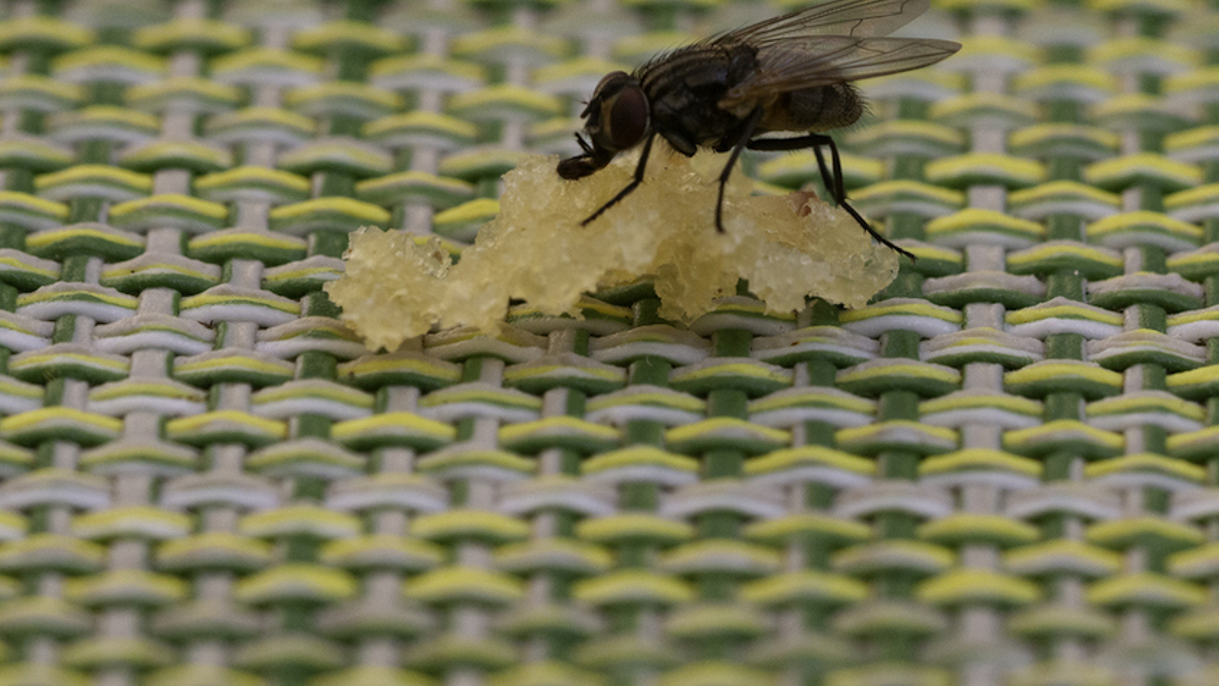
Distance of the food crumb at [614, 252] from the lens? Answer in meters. 0.051 m
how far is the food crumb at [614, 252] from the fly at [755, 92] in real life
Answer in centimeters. 0.4 cm
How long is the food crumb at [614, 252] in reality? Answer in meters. 0.010 m
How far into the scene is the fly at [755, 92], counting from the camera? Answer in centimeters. 5.3 cm
